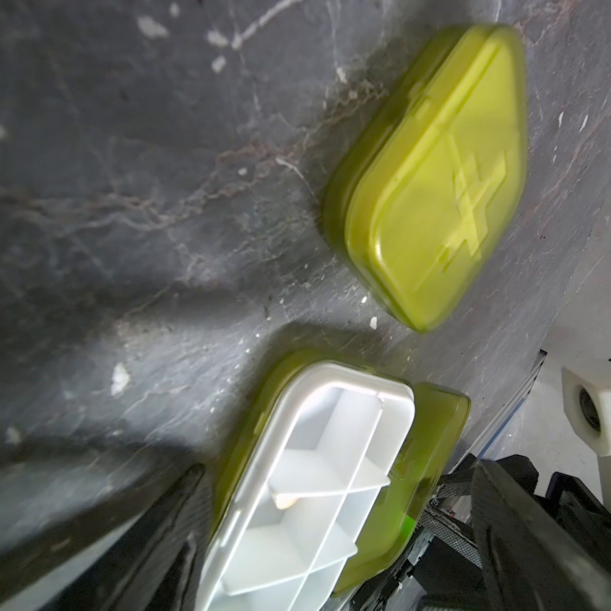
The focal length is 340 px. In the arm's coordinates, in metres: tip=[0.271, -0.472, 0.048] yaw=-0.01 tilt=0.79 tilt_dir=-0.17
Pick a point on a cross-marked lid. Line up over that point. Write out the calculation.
Cross-marked lid: at (426, 183)
Spot straight below the gripper: (278, 417)
Offset right in the image ≈ 0.036 m
Offset up in the image ≈ 0.069 m
Image right, in the arm's axes = (cos(yaw), sin(yaw)) = (cos(-0.01), sin(-0.01)) = (1.000, -0.010)
Image up, in the arm's axes = (-sin(yaw), cos(yaw)) = (0.010, 1.000)
Move = offset right × image right + offset up × image up = 0.036 × (1.000, -0.010) + 0.069 × (0.010, 1.000) = (0.037, 0.069) m
Goal = tip + move = (0.271, -0.472) + (0.037, 0.069) = (0.308, -0.403) m
Length of the move = √(0.037² + 0.069²) = 0.078 m
Lined up before the move (within 0.02 m)? 0.078 ≥ 0.02, so no
